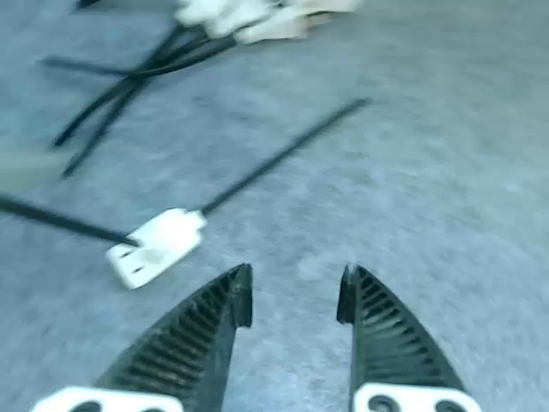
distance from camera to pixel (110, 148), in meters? 0.255
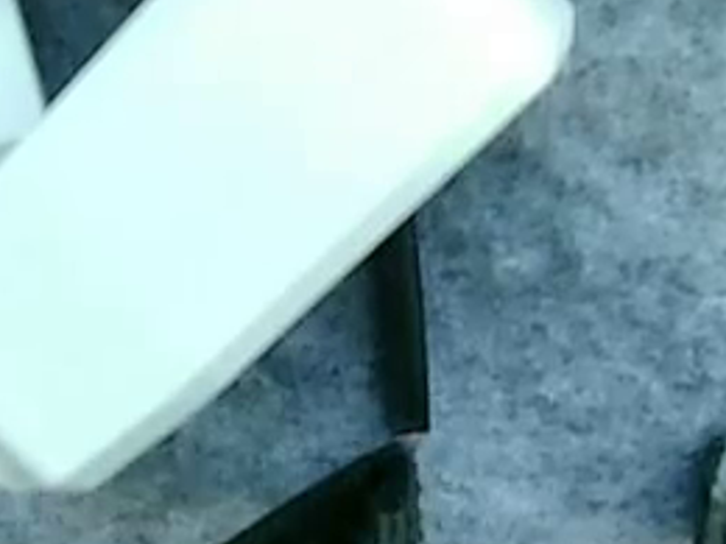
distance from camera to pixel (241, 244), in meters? 0.079
